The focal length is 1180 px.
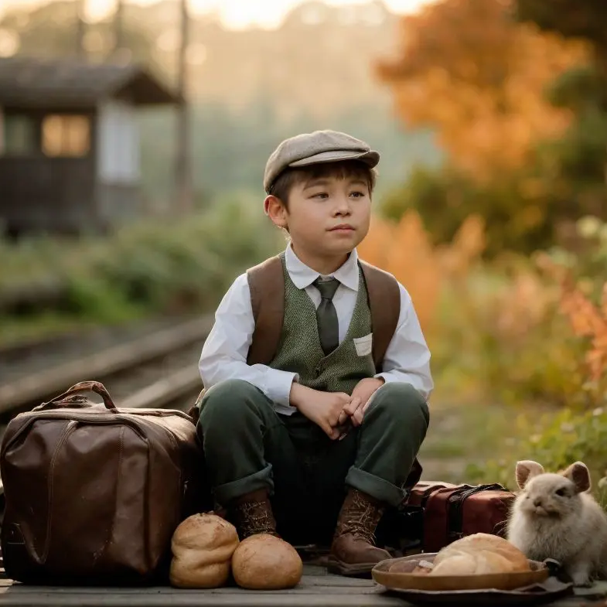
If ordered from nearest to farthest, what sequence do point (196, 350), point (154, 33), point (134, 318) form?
point (196, 350), point (134, 318), point (154, 33)

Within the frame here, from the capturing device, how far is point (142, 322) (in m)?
20.5

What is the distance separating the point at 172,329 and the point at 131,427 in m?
15.2

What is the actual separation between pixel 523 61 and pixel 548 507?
18533 mm

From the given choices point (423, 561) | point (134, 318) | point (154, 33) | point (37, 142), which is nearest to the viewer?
point (423, 561)

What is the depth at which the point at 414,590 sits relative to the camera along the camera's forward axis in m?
3.43

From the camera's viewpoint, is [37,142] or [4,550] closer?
[4,550]

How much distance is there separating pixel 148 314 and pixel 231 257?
6.05 m

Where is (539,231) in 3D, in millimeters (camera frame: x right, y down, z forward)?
(3459, -1055, 17246)

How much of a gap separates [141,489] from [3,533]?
0.51 metres

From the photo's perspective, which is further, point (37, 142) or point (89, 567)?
point (37, 142)

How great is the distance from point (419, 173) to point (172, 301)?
680 cm

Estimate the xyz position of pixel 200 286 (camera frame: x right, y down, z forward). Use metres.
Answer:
(-2.16, -0.36, 24.85)

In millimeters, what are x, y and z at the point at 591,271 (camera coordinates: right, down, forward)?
(2814, -318, 11482)

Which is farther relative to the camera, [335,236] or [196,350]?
[196,350]

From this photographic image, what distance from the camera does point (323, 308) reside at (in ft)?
14.1

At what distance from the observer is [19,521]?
3862 mm

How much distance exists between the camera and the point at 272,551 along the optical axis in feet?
12.3

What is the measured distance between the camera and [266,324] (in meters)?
4.28

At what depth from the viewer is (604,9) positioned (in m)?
13.5

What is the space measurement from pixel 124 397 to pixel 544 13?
283 inches

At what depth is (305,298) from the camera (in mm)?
4316

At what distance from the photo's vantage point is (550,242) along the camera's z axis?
670 inches
